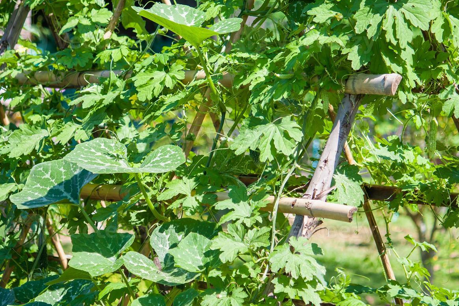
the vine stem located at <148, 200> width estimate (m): 0.01
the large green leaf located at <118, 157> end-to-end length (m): 0.23
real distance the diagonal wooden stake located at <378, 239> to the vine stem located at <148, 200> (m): 0.62
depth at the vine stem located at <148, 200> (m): 1.56
